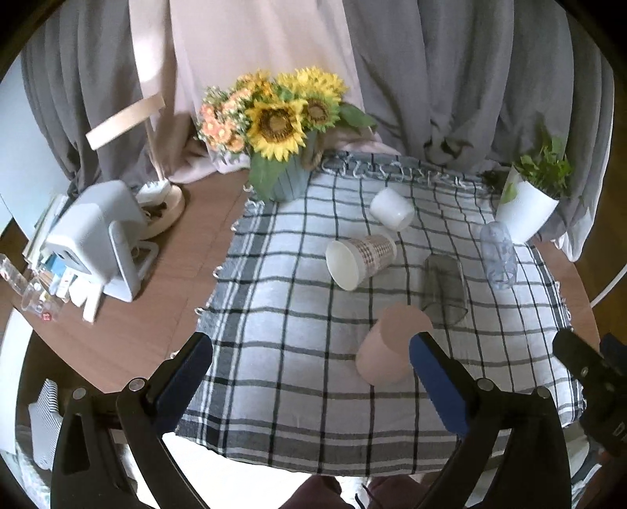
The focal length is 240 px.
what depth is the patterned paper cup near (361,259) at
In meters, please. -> Roughly 0.313 m from the viewpoint.
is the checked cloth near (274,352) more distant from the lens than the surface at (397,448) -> yes
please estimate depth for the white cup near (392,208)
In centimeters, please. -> About 39.9 cm from the camera.
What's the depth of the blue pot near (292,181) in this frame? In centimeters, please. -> Its depth is about 45.3 cm.
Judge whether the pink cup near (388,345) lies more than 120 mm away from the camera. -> yes
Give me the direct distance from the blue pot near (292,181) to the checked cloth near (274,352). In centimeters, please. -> About 32.0 cm apart.
